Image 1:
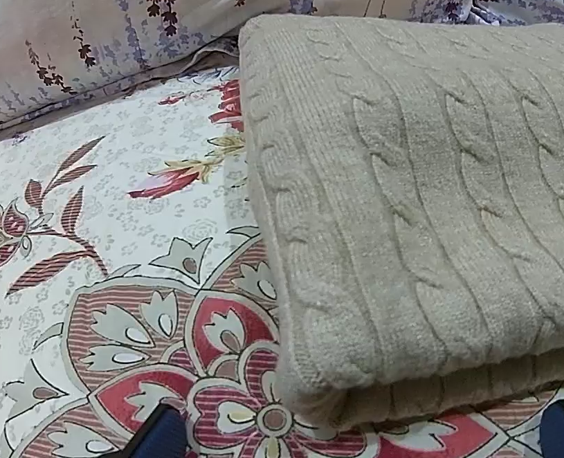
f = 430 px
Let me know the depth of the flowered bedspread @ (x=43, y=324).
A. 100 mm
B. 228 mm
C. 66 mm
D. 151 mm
D

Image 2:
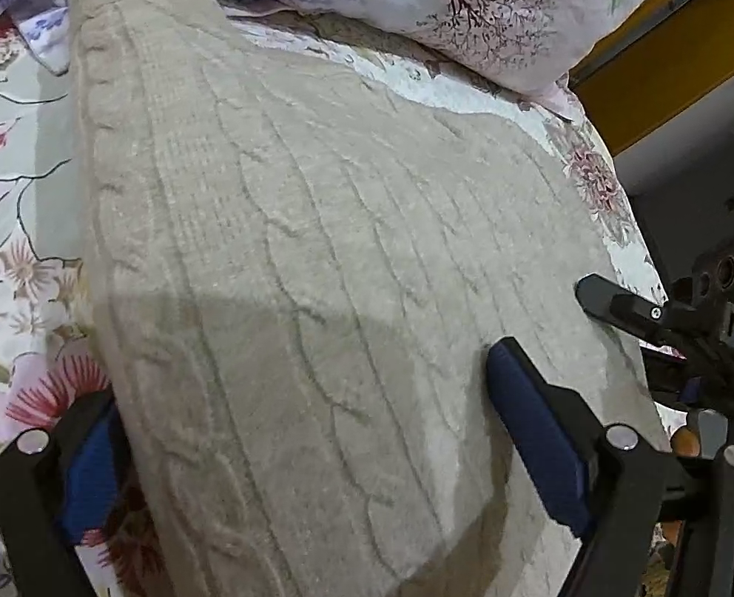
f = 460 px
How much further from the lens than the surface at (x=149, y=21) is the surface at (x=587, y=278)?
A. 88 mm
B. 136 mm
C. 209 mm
A

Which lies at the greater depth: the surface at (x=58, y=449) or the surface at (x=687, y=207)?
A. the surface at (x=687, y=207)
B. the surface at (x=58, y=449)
A

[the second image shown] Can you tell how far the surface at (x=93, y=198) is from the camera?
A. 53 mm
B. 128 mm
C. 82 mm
C

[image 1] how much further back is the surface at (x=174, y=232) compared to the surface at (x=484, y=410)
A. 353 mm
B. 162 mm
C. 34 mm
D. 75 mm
D

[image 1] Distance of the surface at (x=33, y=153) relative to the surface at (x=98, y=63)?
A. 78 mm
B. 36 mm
A

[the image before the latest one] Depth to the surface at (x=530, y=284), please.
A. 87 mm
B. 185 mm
A

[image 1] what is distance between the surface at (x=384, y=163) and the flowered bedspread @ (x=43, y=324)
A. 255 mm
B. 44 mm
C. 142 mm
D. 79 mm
C

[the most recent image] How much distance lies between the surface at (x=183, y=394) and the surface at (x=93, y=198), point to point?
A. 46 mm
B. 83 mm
A

